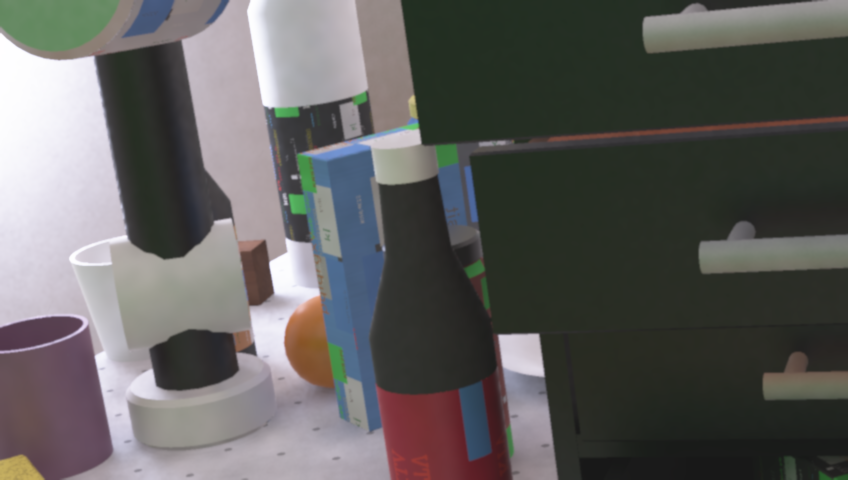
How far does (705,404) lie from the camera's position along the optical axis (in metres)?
0.754

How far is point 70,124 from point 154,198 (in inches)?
31.22

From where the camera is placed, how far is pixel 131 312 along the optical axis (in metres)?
1.102

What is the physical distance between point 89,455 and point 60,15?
1.576 feet

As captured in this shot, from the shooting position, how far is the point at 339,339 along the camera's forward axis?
3.642ft

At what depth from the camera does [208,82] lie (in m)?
2.069

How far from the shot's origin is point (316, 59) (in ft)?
4.587

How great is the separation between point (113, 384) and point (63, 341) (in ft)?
0.629

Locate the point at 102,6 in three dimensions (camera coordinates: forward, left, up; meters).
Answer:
(0.688, 0.127, 0.092)

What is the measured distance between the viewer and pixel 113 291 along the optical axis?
4.273 ft

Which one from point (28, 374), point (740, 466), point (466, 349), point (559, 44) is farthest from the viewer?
point (28, 374)

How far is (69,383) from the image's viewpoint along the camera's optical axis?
109.7cm

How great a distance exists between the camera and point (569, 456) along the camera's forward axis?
0.795m

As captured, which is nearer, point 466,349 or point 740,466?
point 466,349

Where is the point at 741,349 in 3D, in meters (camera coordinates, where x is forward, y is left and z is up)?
(0.742, -0.135, -0.047)

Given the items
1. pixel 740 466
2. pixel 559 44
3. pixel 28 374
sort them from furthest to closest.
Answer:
pixel 28 374 → pixel 740 466 → pixel 559 44

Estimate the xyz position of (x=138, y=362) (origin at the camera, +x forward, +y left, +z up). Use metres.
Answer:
(1.322, 0.217, -0.093)

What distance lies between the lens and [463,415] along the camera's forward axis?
824 millimetres

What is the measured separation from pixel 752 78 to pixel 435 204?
0.923 ft

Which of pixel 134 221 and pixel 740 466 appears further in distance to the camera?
pixel 134 221

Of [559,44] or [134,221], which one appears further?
[134,221]

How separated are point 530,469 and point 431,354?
221 mm

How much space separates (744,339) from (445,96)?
0.218 metres
